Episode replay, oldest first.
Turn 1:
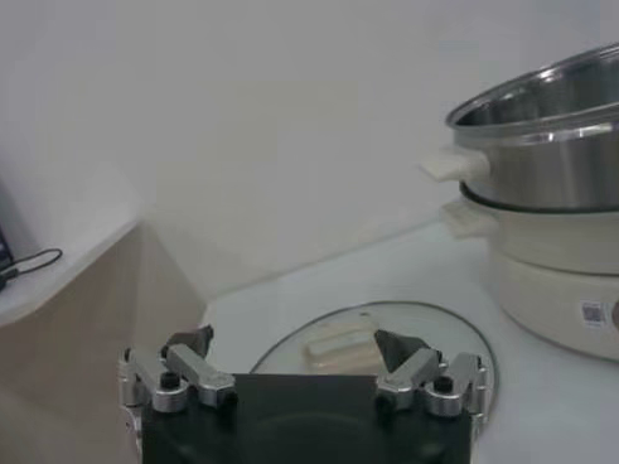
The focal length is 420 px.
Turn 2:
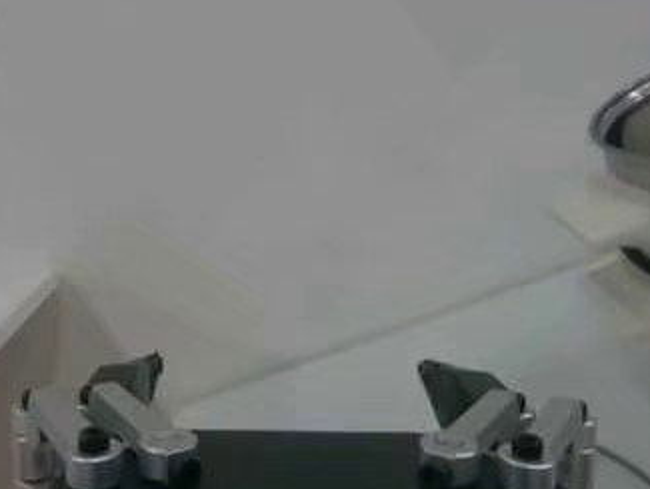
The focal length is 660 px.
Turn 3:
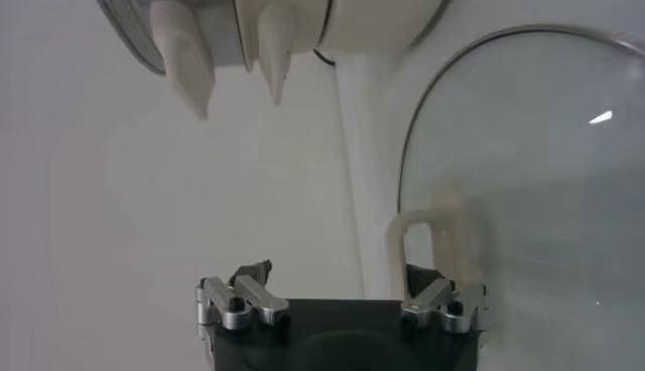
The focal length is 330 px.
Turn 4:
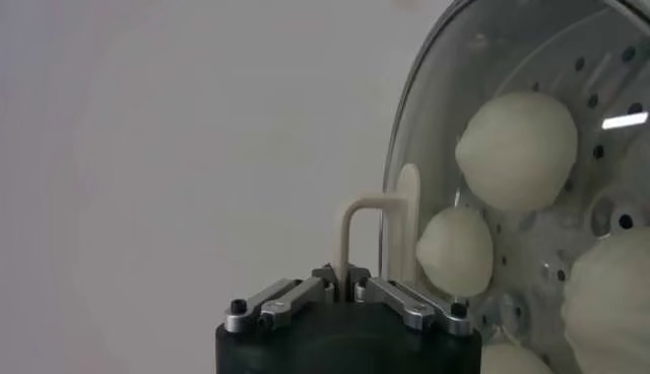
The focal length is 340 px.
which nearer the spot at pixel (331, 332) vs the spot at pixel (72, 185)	the spot at pixel (331, 332)
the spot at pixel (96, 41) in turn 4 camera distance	47 cm
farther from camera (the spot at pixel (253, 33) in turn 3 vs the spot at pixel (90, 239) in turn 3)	the spot at pixel (90, 239) in turn 3
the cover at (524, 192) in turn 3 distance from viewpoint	18 cm
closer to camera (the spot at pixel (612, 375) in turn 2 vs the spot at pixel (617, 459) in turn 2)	the spot at pixel (617, 459) in turn 2
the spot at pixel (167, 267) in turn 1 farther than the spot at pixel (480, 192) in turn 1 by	40 cm
